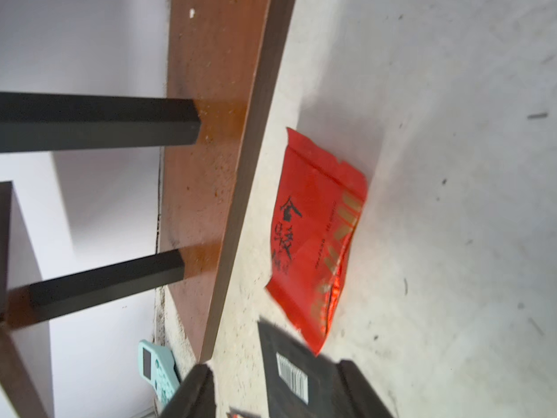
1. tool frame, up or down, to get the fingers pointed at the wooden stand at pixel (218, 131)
Up.
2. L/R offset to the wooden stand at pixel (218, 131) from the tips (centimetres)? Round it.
4 cm to the left.
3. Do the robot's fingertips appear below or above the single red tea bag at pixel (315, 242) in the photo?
Below.
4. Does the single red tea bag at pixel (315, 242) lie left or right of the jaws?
Right.
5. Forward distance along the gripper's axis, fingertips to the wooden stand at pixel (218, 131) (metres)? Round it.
0.15 m.
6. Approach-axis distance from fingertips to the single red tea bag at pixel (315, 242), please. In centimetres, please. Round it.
6 cm.
